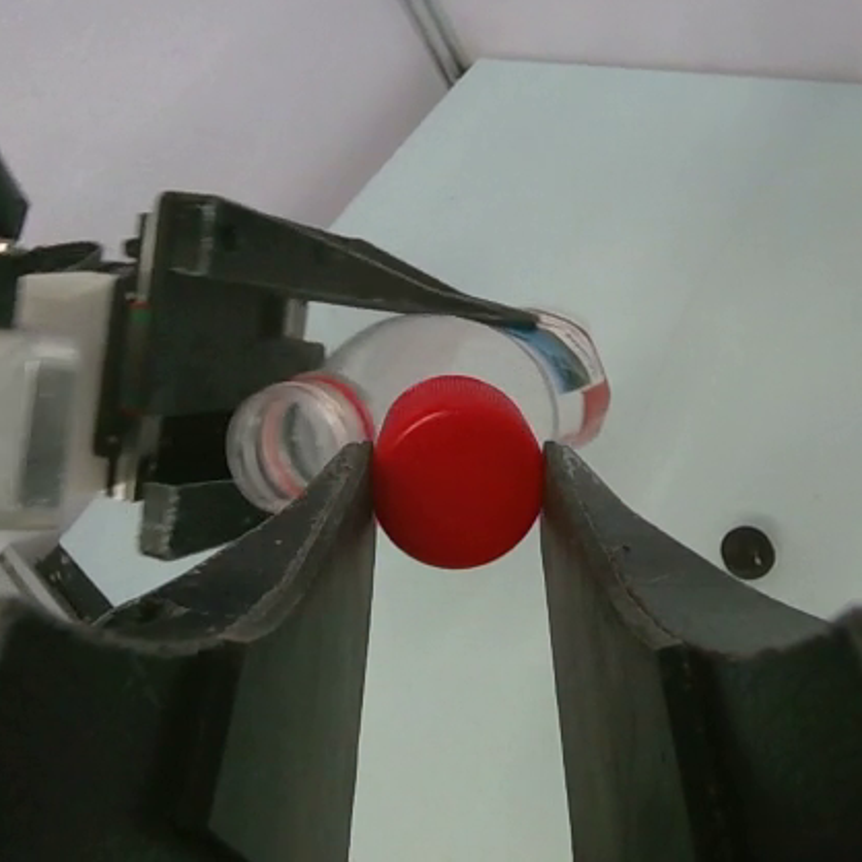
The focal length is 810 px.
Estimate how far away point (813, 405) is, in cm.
51.9
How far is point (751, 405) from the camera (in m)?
0.538
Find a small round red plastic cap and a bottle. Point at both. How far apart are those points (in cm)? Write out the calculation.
Small round red plastic cap: at (458, 454), depth ≈ 13.1 cm
Bottle: at (297, 423), depth ≈ 19.2 cm
Gap in the image plane ≈ 3.9 cm
Depth gap = 19.2 - 13.1 = 6.1 cm
Straight-line distance = √(gap in the image plane² + depth gap²) = √(3.9² + 6.1²) = 7.2 cm
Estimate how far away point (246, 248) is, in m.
0.222
